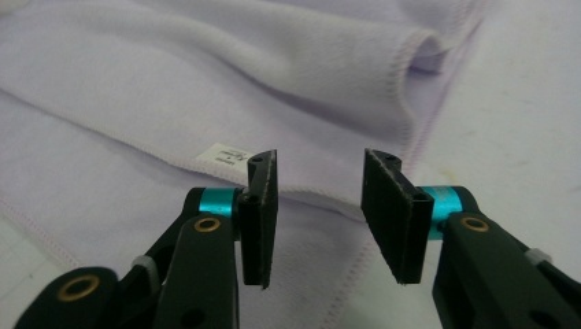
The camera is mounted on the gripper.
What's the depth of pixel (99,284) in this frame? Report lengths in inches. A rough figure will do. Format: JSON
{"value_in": 2}
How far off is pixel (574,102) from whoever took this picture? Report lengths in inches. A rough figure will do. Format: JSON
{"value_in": 6}
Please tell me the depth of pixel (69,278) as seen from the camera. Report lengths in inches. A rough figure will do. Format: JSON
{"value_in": 2}
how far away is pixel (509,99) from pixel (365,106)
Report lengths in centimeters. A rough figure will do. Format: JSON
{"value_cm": 9}
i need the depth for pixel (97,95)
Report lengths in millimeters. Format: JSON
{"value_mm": 195}
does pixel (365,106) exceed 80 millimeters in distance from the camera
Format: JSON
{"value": true}
